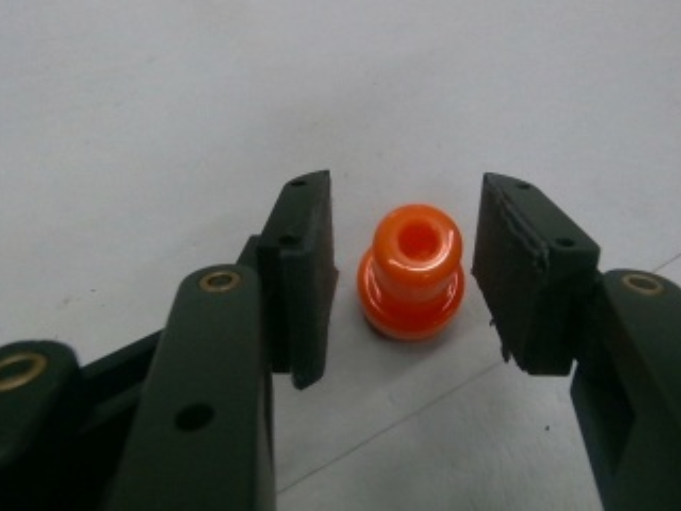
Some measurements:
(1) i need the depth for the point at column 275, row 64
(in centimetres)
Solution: About 15.2 centimeters.
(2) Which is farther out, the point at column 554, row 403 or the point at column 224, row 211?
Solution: I think the point at column 224, row 211.
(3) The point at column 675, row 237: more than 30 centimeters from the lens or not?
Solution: No
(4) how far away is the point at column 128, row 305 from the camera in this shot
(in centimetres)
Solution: I'd say 12.3 centimeters.
